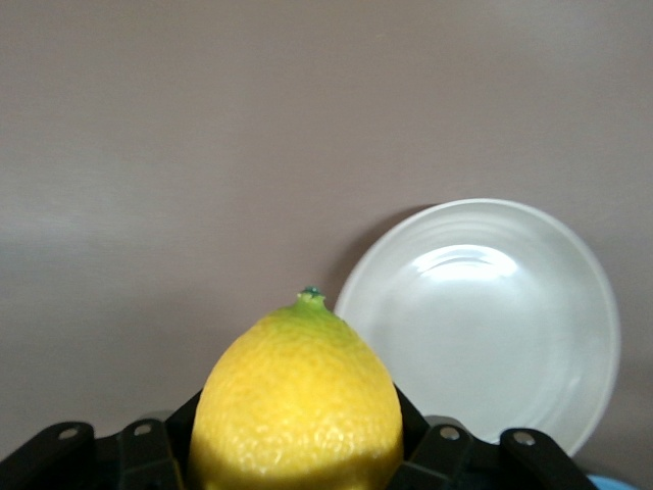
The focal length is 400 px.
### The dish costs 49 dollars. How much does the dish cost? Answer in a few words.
49 dollars

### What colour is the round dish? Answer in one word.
White

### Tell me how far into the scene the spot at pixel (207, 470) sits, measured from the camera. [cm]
about 9 cm

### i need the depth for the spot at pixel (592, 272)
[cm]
about 27 cm

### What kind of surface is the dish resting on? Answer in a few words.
A plain, smooth greyish-brown surface

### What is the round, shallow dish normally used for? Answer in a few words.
Holding or serving food

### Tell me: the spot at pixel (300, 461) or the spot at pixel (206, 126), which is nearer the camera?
the spot at pixel (300, 461)

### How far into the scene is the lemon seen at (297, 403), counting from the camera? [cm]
about 10 cm

